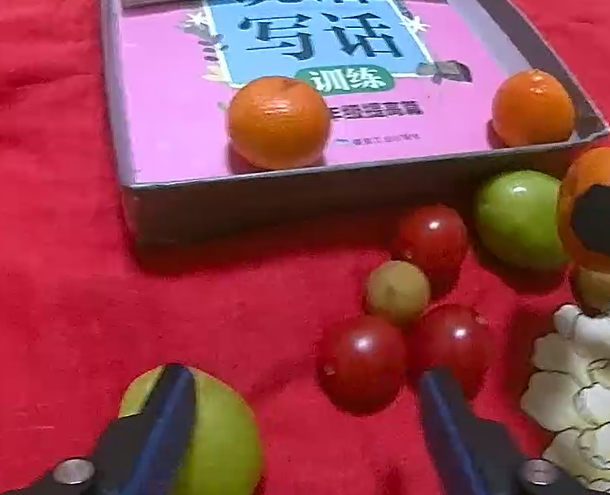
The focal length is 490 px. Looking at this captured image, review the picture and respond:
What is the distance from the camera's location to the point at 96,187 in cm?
18.0

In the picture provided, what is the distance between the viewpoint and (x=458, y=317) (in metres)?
0.165

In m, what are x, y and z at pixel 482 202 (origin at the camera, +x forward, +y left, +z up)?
(0.192, -0.073, 0.019)

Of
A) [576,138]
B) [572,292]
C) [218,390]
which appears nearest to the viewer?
[218,390]

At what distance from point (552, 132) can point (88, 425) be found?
22.2 cm

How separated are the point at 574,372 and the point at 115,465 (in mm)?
181

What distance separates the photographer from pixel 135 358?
15.0cm

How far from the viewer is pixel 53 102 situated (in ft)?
0.643

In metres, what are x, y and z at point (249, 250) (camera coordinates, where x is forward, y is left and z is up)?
(0.177, 0.020, -0.001)

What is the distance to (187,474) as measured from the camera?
0.373 feet

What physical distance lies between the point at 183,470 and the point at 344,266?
3.80 inches

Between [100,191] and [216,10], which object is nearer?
[100,191]

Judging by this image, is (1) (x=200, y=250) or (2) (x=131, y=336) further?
(1) (x=200, y=250)

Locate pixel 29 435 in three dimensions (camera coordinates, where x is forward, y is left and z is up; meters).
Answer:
(0.130, 0.087, -0.059)

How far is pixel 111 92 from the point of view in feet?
0.539

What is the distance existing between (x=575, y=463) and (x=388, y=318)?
0.100m

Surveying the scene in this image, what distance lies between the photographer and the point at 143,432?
0.090 m

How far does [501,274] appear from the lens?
20.0cm

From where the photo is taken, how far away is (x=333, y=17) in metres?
0.253

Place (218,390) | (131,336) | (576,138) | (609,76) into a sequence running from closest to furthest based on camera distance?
(218,390) → (131,336) → (576,138) → (609,76)

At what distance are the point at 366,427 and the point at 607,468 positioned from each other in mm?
111

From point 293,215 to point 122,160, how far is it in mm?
66
